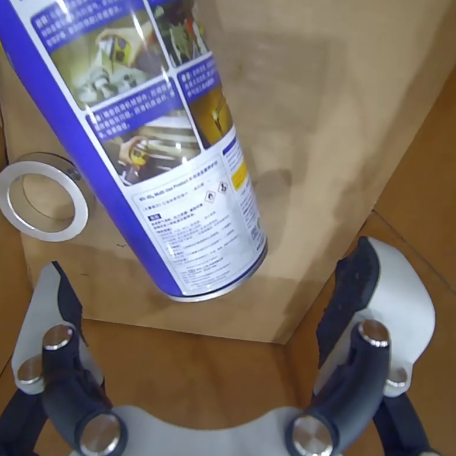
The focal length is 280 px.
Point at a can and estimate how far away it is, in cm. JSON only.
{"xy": [101, 34], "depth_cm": 7.1}
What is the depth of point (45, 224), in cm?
16.9
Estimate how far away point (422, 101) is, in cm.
13.8
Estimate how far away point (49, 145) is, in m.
0.149
